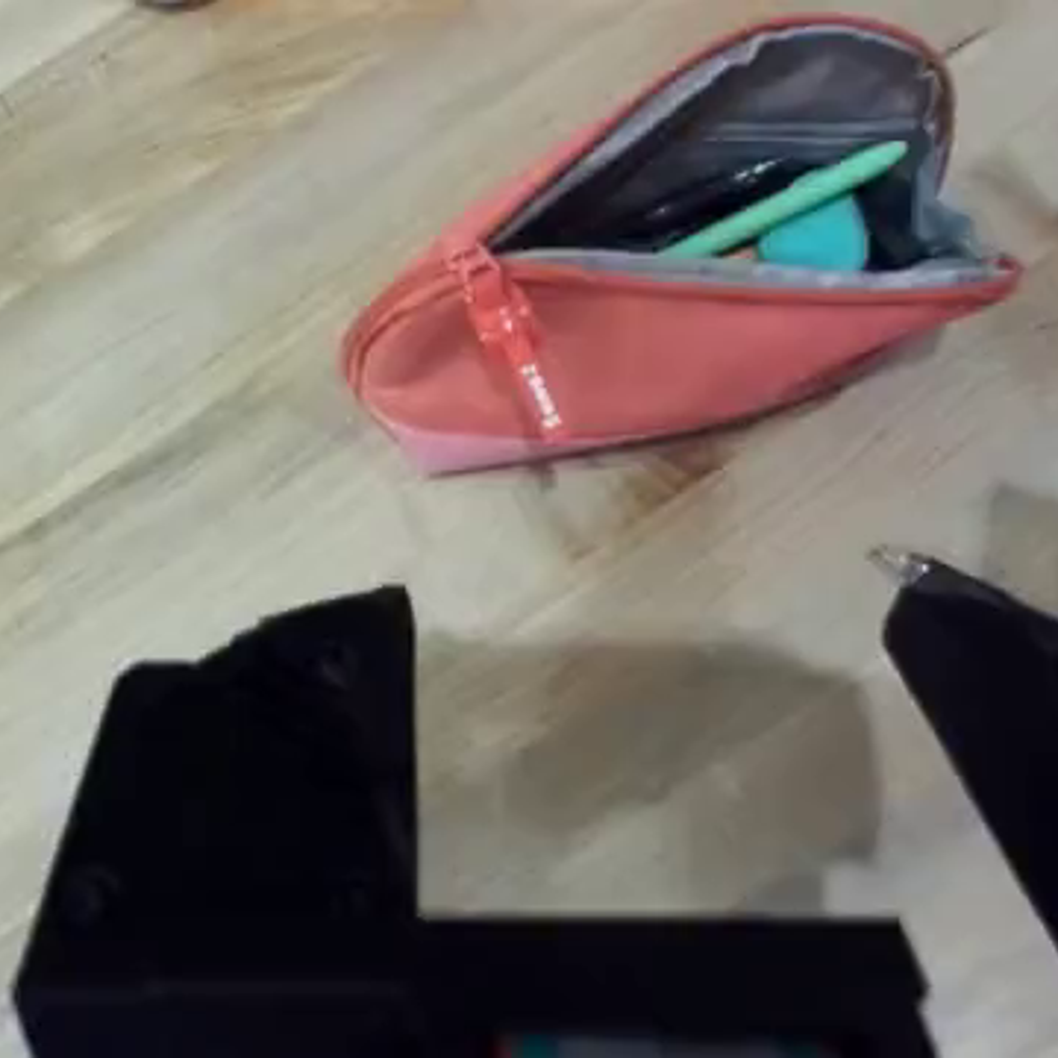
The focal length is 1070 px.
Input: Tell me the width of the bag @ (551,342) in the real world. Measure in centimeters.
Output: about 11.1 centimeters
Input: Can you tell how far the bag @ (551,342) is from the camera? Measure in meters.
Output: about 0.364 meters
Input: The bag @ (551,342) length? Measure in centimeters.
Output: about 22.8 centimeters
